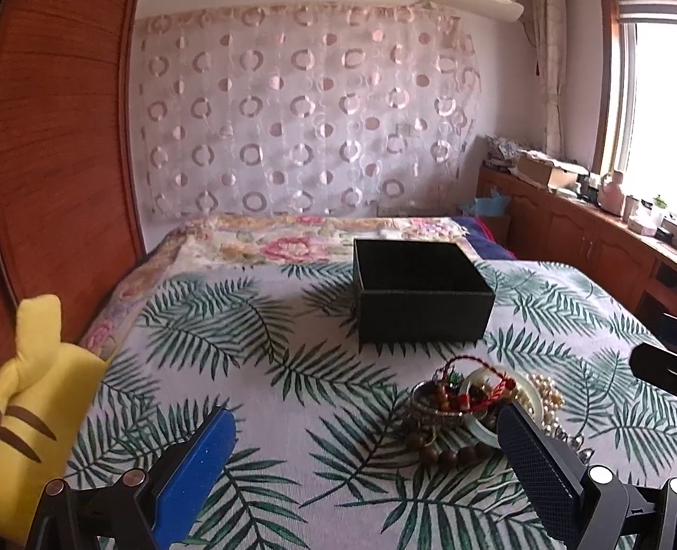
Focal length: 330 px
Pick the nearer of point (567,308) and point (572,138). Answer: point (567,308)
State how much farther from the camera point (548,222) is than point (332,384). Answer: approximately 1254 millimeters
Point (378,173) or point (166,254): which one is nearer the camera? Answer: point (166,254)
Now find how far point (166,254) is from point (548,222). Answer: approximately 1843 millimeters
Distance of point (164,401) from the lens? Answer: approximately 231 millimeters
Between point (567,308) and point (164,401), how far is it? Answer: approximately 478 millimeters
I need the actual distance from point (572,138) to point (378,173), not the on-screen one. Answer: approximately 1379 millimeters
